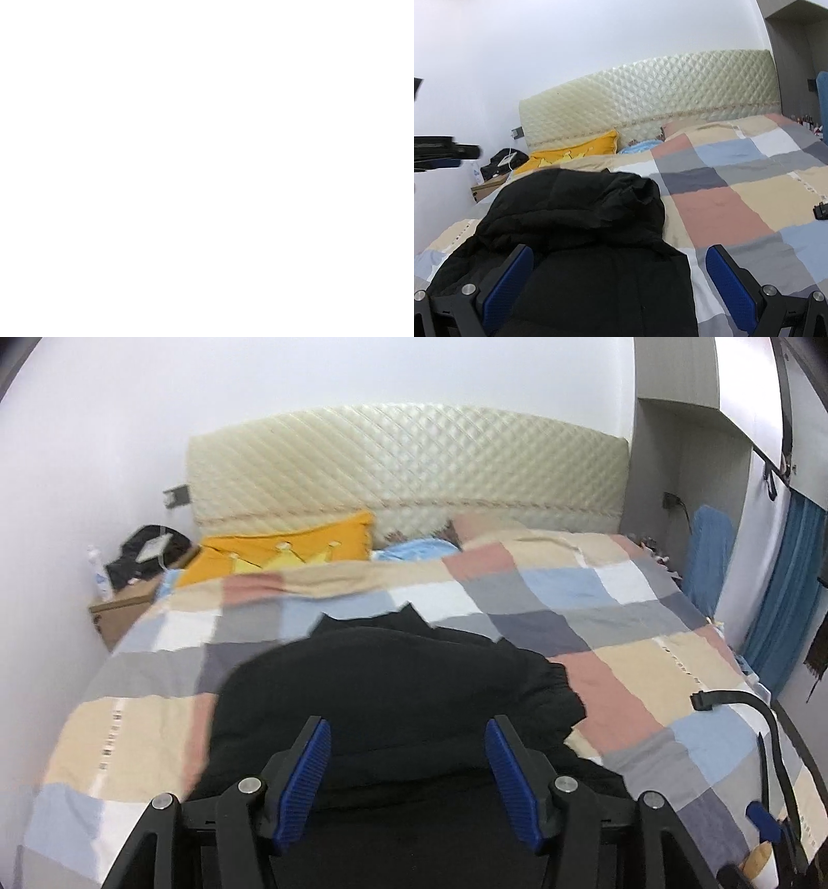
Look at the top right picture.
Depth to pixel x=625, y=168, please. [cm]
It's about 86.0 centimetres away.

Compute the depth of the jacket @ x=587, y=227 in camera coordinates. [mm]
The camera is 348 millimetres from the jacket @ x=587, y=227.

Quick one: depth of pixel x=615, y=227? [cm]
The depth is 35.1 centimetres.

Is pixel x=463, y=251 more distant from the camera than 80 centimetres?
no

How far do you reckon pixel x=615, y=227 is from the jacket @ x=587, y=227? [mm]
approx 48 millimetres

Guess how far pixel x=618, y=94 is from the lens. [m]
Looks like 1.185 metres.

